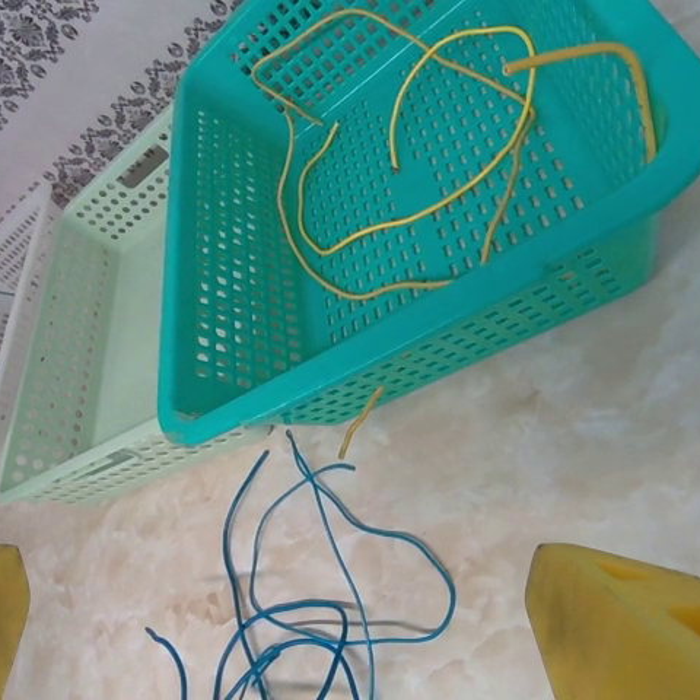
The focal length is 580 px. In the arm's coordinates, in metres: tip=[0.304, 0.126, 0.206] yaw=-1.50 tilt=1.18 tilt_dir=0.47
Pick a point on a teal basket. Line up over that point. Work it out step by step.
Teal basket: pixel (263, 346)
Going straight down, the gripper lands at: (635, 651)
Offset right in the image ≈ -0.146 m
Offset up in the image ≈ 0.181 m
Image right, in the arm's axes = (cos(yaw), sin(yaw)) = (cos(-1.50), sin(-1.50)) = (0.071, -0.997)
Image up, in the arm's axes = (-sin(yaw), cos(yaw)) = (0.997, 0.071)
Move = offset right × image right + offset up × image up = -0.146 × (0.071, -0.997) + 0.181 × (0.997, 0.071) = (0.170, 0.158) m
Goal = tip + move = (0.304, 0.126) + (0.170, 0.158) = (0.474, 0.284) m
Length of the move = √(0.170² + 0.158²) = 0.232 m
Already lined up (within 0.02 m)? 0.232 ≥ 0.02, so no
